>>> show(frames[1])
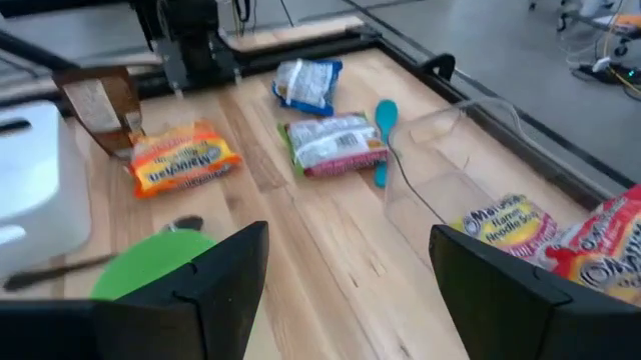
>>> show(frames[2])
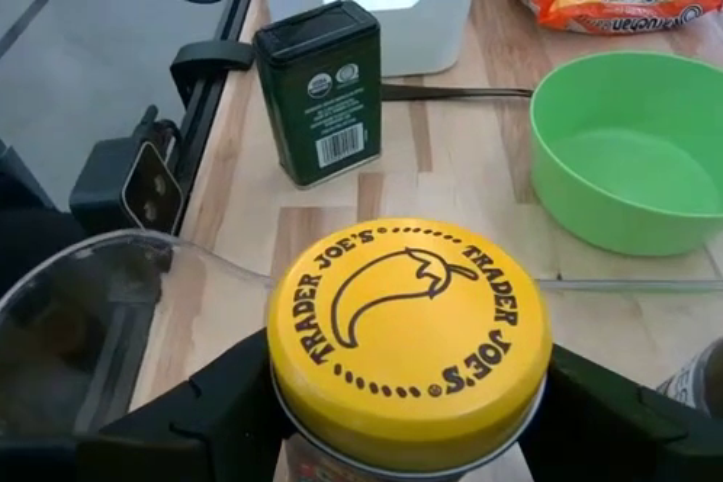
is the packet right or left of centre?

right

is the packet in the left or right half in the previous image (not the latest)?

left

